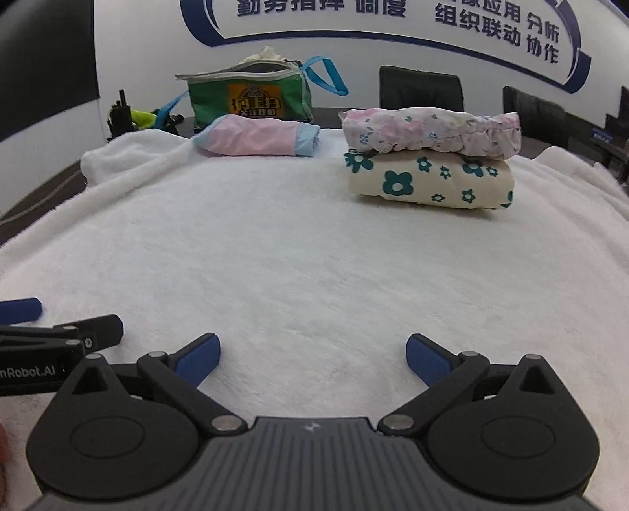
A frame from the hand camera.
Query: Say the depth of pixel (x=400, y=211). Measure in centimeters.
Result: That's 27.4 cm.
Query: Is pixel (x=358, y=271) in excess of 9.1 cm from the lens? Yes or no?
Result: yes
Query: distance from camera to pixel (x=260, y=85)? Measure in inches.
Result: Looks like 20.6 in.
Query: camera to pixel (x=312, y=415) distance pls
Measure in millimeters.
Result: Around 125 mm.
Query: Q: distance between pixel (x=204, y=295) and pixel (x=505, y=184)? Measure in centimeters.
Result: Close to 28.6 cm.
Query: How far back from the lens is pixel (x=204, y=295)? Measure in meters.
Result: Its depth is about 0.189 m.
